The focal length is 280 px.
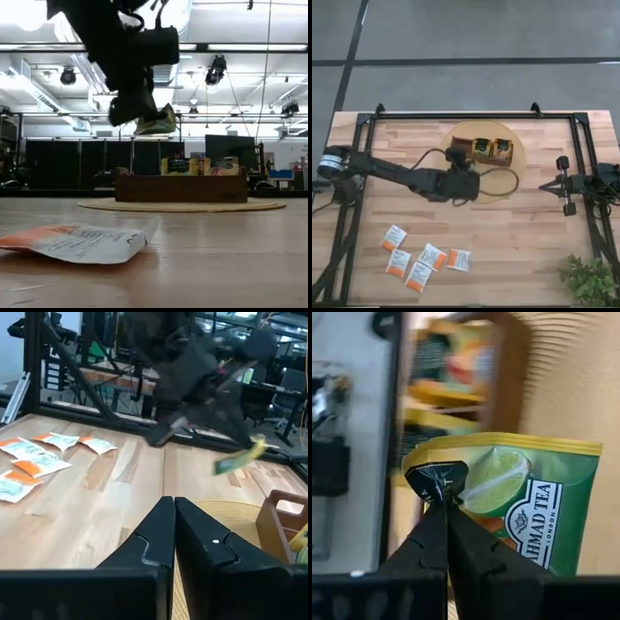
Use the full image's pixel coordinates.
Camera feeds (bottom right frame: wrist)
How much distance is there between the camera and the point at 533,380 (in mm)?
255

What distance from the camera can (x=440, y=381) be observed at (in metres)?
0.24

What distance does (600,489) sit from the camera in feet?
0.69

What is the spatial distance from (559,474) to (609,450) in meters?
0.12

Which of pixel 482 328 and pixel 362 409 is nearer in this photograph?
pixel 482 328

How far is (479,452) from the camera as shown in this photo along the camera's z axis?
0.371ft

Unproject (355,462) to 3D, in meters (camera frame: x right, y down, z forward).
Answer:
(-0.988, -0.035, 2.357)

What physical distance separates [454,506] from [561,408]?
167mm

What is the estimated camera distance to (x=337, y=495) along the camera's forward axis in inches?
94.24

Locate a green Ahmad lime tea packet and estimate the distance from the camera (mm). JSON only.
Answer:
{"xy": [523, 513], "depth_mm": 111}

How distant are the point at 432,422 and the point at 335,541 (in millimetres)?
2666

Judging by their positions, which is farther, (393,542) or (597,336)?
(393,542)

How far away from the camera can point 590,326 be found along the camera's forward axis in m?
0.23

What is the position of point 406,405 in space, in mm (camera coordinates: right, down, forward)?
(-55, -56, 252)

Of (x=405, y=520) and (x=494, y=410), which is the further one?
(x=405, y=520)

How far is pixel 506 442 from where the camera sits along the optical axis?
0.370 feet

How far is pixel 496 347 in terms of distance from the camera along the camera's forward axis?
227 mm

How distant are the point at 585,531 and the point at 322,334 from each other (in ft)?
12.69
